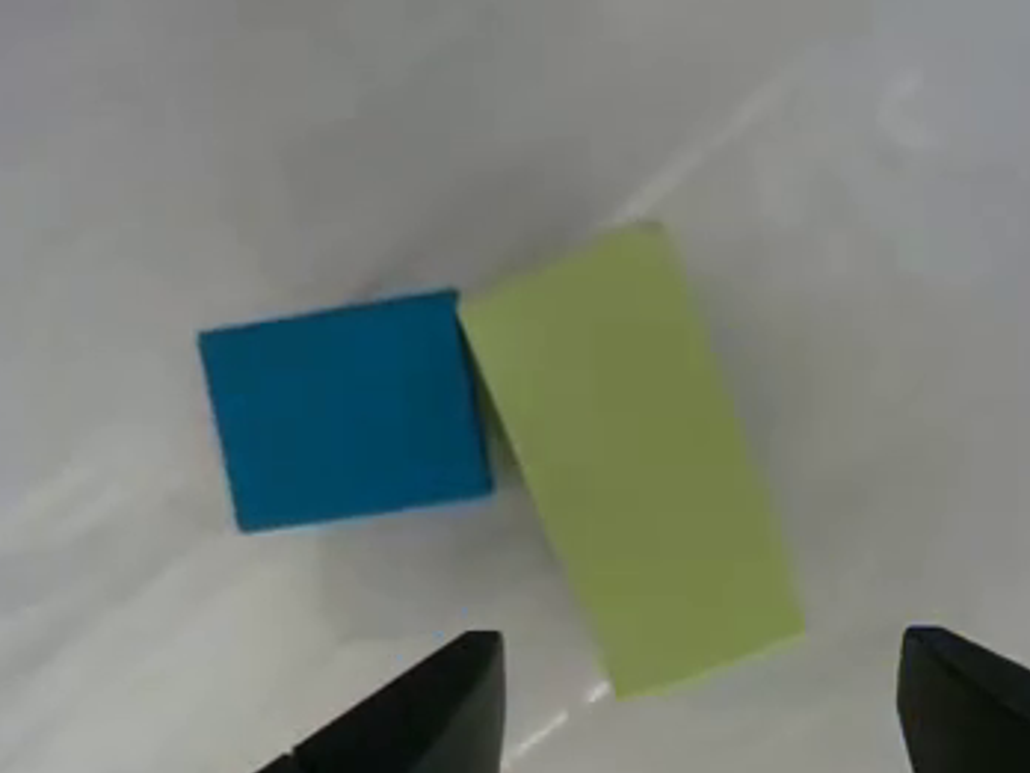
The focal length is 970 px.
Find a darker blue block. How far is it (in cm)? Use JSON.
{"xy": [347, 413], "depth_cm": 13.2}
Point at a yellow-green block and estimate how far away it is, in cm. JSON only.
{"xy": [634, 460], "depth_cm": 13.1}
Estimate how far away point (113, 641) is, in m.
0.161
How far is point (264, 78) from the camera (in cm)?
15.0
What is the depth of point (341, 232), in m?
0.153
